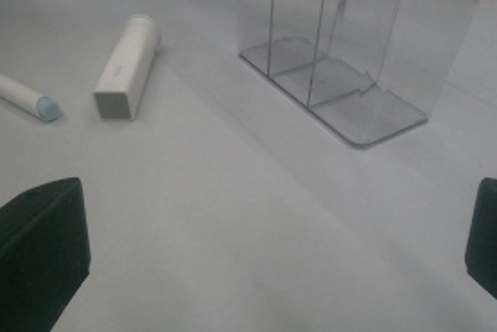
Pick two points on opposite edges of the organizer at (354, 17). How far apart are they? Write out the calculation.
Real size: about 13.6 cm
Opposite edges: (239, 48), (458, 48)
Apparent size = 458 - 239 = 219 px
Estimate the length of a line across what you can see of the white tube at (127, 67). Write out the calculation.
Real size: about 2.2 cm
Opposite edges: (108, 61), (146, 74)
Apparent size = sqrt((146 - 108)^2 + (74 - 61)^2) = 40 px
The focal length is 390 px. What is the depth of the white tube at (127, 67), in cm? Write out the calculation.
Distance from the camera = focal length * real size / apparent size = 390 * 2.2 / 40 = 21.5 cm
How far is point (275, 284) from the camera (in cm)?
14.4
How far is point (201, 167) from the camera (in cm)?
19.1
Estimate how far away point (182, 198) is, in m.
0.18
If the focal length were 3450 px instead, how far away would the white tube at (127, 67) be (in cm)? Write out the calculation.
Distance from the camera = focal length * real size / apparent size = 3450 * 2.2 / 40 = 189.8 cm
